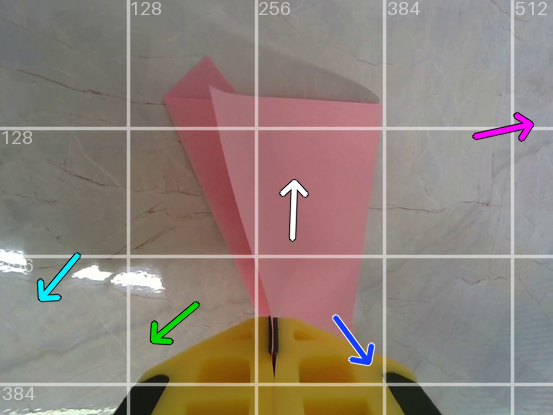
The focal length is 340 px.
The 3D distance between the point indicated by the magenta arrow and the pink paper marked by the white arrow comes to 14.1 centimetres.
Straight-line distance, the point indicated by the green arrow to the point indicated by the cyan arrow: 3.9 centimetres.
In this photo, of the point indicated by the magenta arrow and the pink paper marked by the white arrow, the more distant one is the point indicated by the magenta arrow.
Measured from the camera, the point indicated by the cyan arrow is 9.7 centimetres away.
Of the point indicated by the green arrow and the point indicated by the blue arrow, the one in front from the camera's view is the point indicated by the blue arrow.
